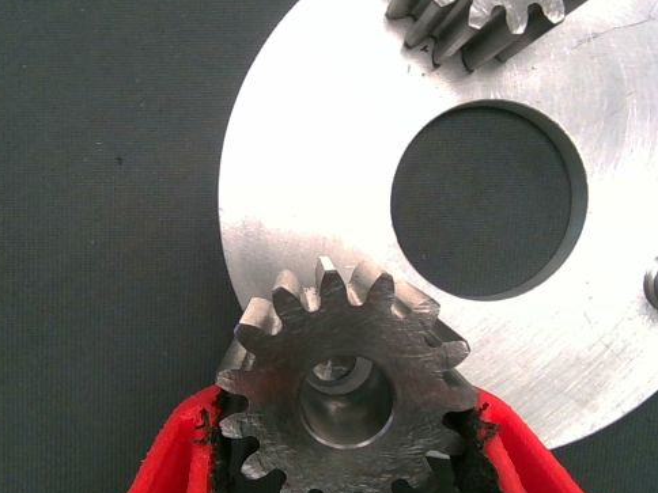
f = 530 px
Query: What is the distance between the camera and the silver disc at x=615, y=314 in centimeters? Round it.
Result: 14
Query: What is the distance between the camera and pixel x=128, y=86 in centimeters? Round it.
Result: 13
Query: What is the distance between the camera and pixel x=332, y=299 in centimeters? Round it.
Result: 8
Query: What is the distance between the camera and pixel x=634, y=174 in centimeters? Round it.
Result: 14
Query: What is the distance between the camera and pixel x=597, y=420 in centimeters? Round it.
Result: 14
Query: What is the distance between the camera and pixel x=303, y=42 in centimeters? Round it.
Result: 13
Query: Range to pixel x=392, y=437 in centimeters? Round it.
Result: 8
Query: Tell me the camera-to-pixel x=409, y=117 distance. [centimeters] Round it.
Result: 13
